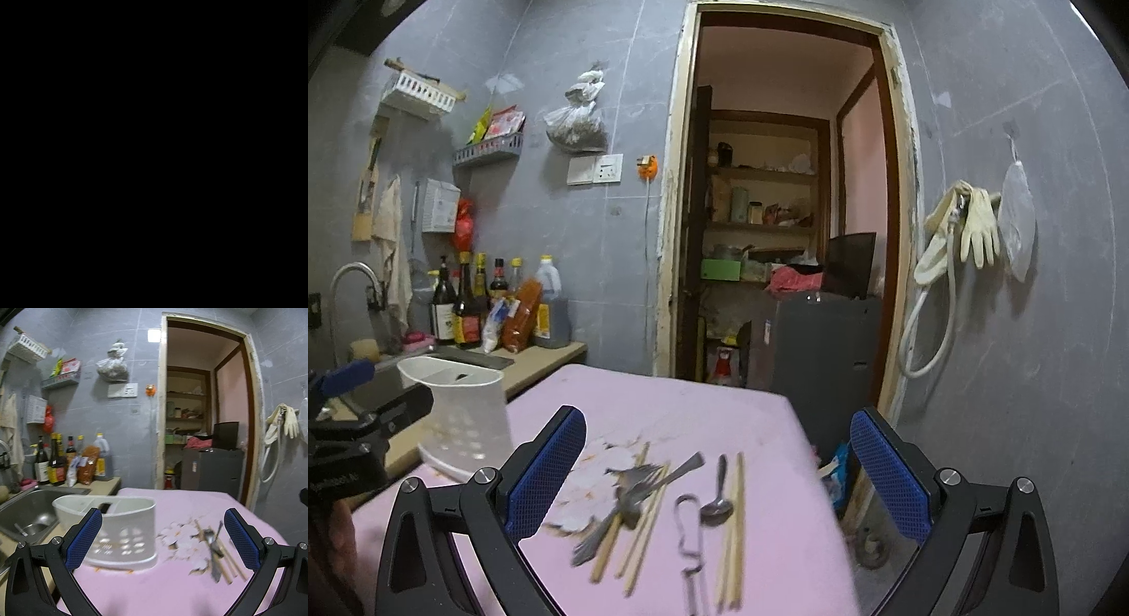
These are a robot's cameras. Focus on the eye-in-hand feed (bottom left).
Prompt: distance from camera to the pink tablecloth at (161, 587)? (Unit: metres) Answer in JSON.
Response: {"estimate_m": 0.174}

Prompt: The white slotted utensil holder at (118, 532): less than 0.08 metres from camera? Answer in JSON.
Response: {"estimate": false}

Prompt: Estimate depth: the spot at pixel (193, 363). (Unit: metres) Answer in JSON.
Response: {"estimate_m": 1.835}

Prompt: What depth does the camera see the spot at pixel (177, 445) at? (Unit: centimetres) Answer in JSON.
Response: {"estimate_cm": 212.6}

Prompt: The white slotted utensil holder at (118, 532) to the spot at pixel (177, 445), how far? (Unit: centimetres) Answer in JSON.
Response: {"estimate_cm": 199.6}

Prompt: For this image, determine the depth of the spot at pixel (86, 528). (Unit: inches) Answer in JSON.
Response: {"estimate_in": 3.2}

